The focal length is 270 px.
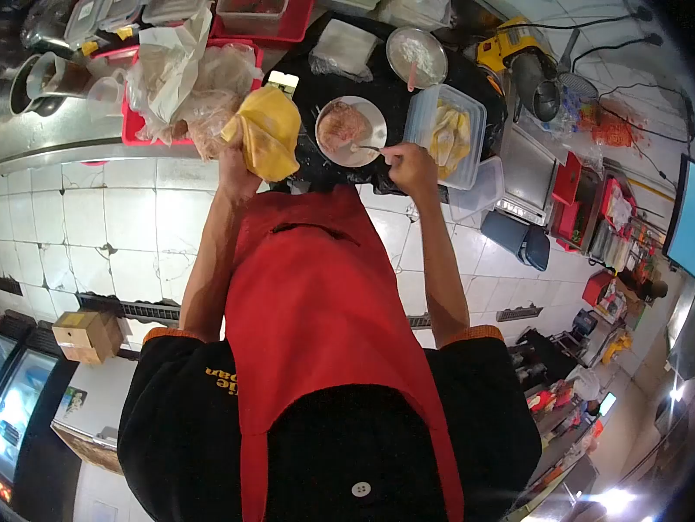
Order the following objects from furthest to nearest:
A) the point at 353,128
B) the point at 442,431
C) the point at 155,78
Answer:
the point at 353,128, the point at 155,78, the point at 442,431

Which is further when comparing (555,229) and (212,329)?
(555,229)

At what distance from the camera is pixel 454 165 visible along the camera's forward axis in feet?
1.984

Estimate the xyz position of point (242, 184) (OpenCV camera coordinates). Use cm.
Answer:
(-15.9, -11.7, 37.6)

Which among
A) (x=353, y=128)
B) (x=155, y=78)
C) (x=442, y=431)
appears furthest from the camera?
(x=353, y=128)

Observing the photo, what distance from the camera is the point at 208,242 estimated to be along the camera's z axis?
37.8 cm

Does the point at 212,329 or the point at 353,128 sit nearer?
the point at 212,329

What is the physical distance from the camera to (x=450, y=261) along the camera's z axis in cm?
45.3

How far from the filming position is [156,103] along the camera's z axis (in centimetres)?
33.5

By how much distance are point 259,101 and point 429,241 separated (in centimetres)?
36.4

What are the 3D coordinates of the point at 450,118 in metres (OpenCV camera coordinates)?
(0.248, -0.332, 0.532)

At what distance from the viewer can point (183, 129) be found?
0.417 m

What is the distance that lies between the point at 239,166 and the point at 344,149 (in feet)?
1.082

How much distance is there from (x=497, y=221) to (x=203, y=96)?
7.502 feet

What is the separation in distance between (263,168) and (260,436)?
35.2cm

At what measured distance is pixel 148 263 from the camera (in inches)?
52.58

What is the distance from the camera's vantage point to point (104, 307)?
4.219 feet

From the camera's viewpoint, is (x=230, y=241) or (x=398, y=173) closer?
(x=230, y=241)

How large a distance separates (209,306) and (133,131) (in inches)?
16.76

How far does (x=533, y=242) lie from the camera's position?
1.548 metres

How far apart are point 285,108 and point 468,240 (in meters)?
1.989

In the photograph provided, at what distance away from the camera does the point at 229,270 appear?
40.6 cm

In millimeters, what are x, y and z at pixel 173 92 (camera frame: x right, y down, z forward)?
(-302, -304, 330)
